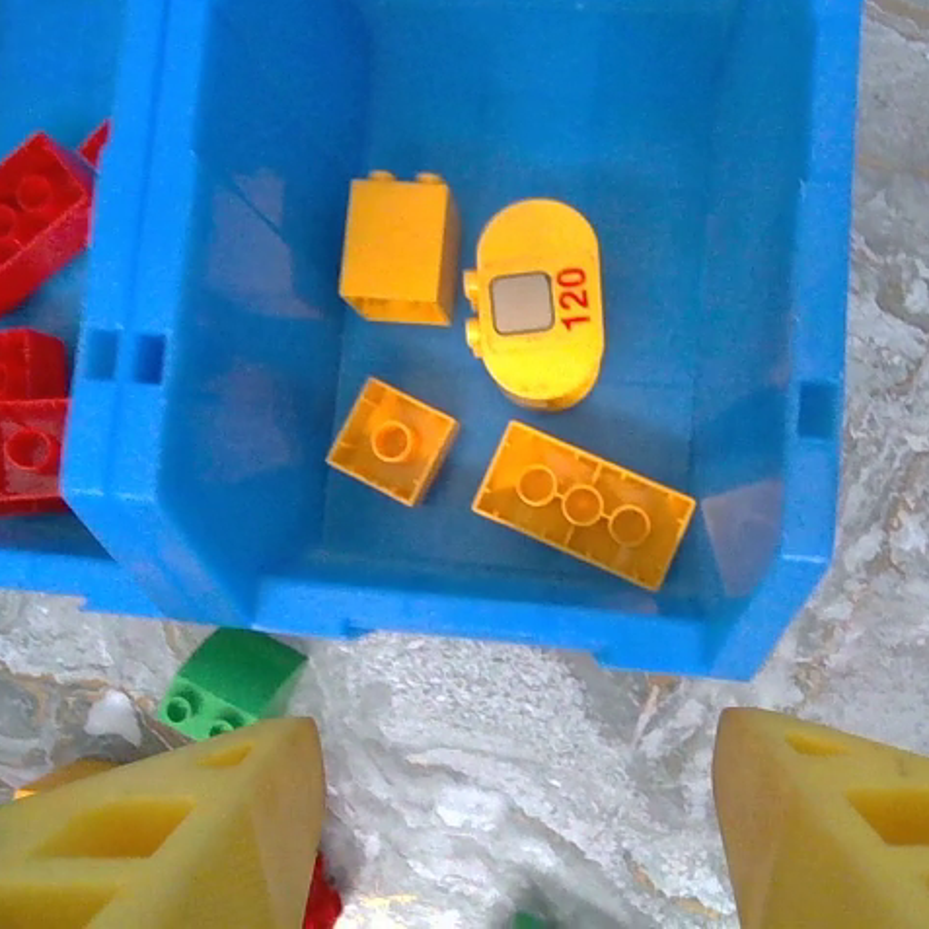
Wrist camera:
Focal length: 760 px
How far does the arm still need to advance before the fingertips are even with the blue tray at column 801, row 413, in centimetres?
7.4
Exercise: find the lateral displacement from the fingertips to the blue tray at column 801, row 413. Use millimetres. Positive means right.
+58
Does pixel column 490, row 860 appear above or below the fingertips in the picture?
below
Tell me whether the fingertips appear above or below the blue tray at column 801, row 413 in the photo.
below
